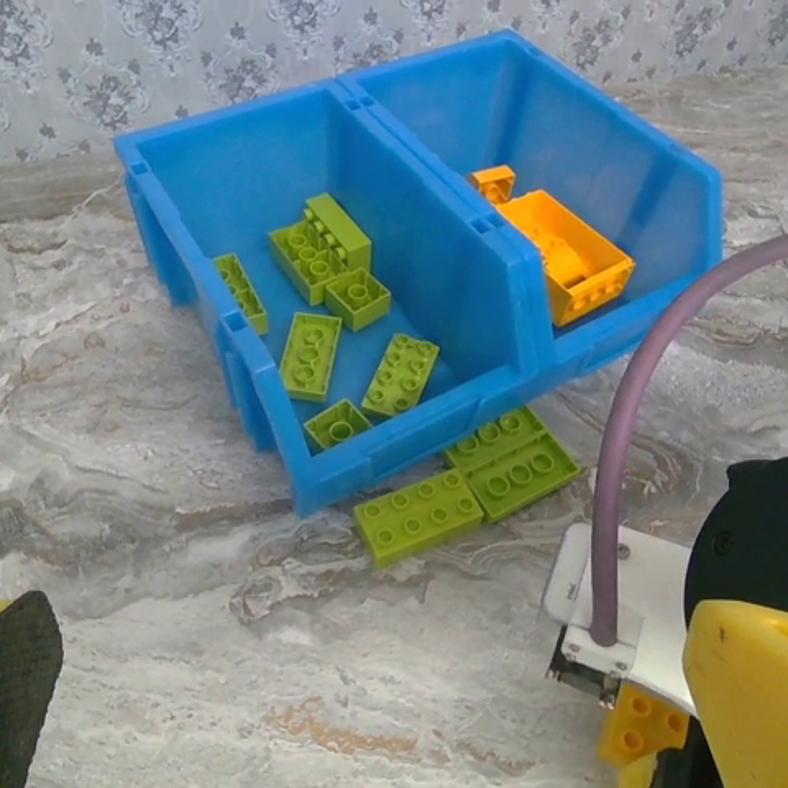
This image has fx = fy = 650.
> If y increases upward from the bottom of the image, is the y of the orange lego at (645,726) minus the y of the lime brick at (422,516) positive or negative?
negative
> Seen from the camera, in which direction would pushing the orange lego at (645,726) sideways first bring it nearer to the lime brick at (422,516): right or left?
left
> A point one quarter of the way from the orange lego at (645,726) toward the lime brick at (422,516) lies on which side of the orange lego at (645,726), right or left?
left
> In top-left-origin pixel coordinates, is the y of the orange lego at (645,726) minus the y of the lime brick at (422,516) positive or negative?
positive
